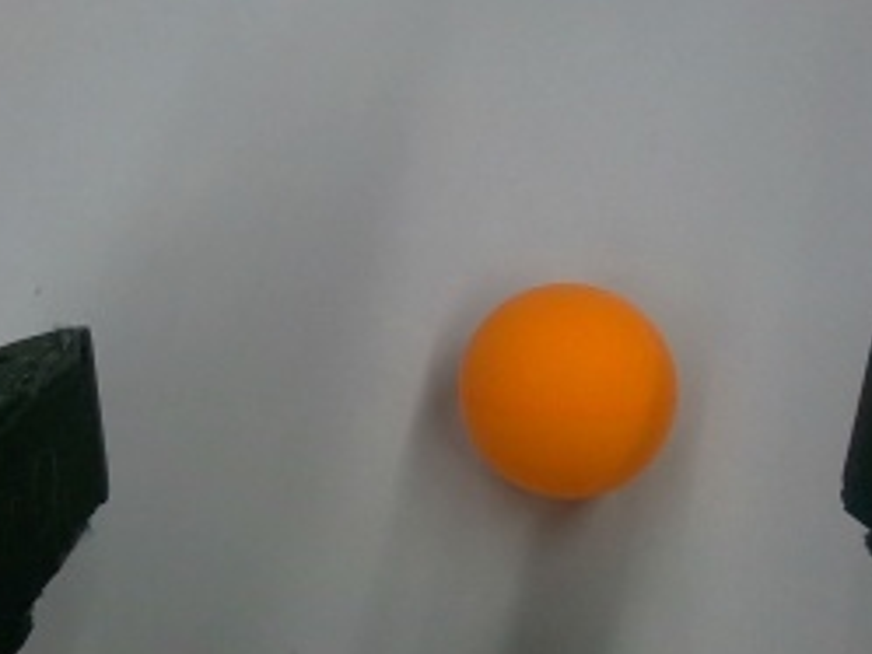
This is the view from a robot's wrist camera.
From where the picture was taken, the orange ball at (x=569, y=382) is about 0.133 m away.
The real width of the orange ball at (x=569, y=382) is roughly 0.038 m.
